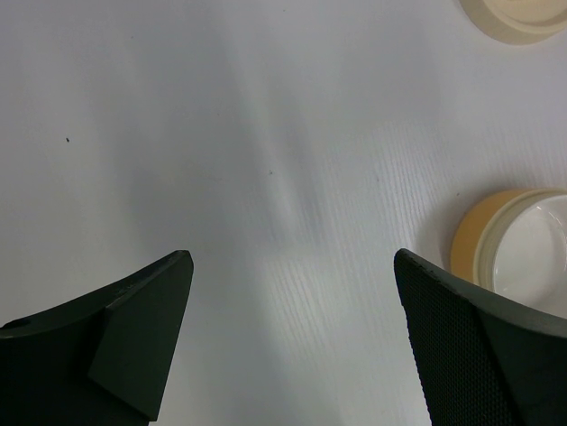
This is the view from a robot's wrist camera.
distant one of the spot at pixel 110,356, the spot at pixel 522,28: spot at pixel 522,28
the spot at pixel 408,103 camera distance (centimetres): 28
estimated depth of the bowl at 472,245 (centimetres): 26
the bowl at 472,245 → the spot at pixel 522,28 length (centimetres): 17
